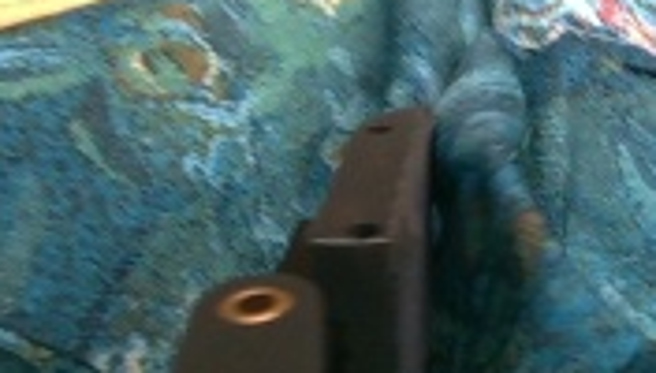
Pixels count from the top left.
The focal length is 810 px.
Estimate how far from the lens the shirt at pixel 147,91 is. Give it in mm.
Approximately 137 millimetres
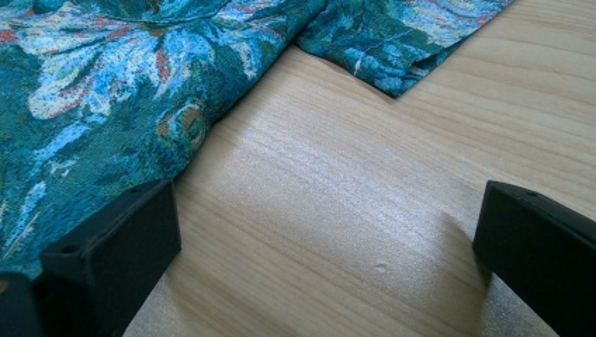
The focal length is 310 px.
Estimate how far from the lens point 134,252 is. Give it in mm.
Approximately 64 millimetres
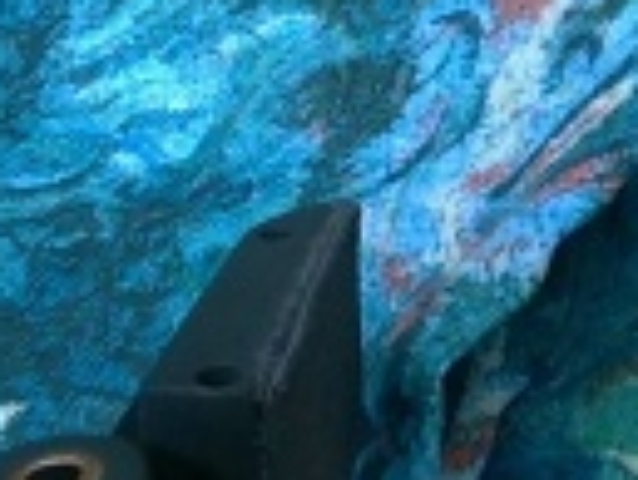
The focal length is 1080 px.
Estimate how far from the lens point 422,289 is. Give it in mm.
Approximately 108 millimetres
